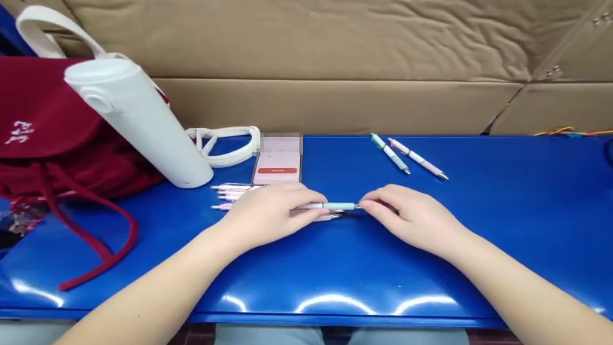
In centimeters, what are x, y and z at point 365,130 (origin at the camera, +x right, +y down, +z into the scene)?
(11.7, -10.9, 48.5)

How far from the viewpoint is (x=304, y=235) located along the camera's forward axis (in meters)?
0.289

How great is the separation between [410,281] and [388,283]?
25mm

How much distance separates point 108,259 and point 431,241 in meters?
0.377

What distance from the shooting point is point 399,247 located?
27.6cm

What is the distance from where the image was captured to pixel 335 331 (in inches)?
20.67

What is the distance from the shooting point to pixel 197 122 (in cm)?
46.1

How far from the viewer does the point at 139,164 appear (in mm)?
350

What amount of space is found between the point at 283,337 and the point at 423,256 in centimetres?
25.5

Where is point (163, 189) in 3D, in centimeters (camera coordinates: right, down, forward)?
(-22.6, 3.6, 37.8)

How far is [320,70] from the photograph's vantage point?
1.270 feet

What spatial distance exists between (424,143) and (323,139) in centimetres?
20.3

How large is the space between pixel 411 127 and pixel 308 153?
0.218 metres

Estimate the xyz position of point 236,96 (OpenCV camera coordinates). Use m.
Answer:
(-0.118, -0.167, 0.420)

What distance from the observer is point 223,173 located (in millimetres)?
405

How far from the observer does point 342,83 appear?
1.317 ft

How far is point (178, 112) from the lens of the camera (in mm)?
446

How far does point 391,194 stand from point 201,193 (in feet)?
0.946
